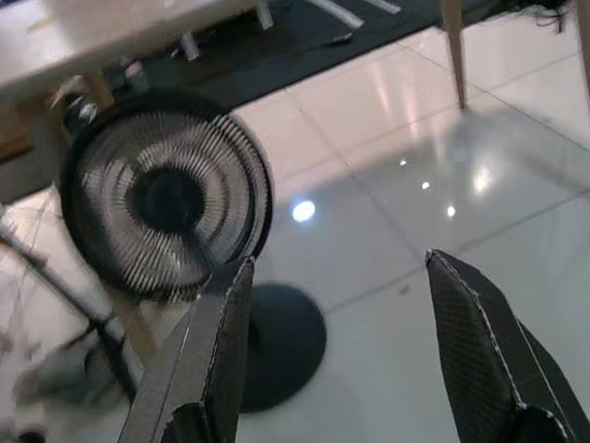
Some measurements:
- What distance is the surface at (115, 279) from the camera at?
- 634 mm.
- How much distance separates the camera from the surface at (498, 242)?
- 940 mm.
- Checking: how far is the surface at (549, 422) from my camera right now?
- 63 mm.
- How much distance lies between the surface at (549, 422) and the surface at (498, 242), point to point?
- 966 mm.
